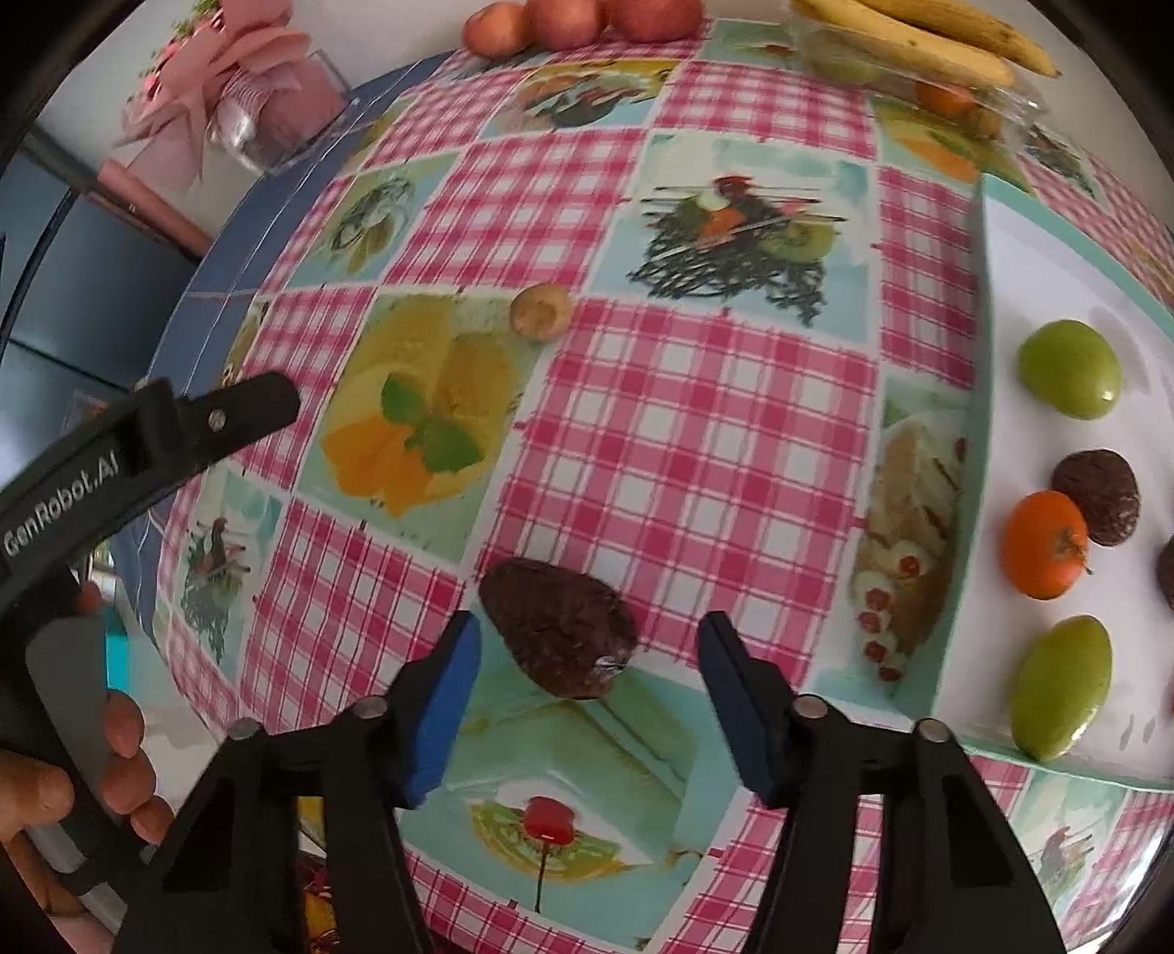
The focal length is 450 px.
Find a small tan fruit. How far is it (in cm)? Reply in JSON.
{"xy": [541, 310], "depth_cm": 15.4}
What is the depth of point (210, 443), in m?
0.08
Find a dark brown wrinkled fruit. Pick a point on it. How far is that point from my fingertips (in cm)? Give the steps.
Where the fingertips would meet: pixel (588, 628), depth ≈ 12.9 cm
Dark brown wrinkled fruit: pixel (560, 636), depth ≈ 11.8 cm
Ahead = object depth - fingertip depth = 11.8 - 12.9 = -1.1 cm
Right of the fingertips ≈ -0.8 cm
Down from the fingertips ≈ -0.1 cm
Distance = sqrt(ahead^2 + right^2 + down^2) = sqrt((-1.1)^2 + (-0.8)^2 + (-0.1)^2) = 1.4 cm
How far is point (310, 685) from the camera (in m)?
0.17
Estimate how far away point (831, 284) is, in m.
0.14
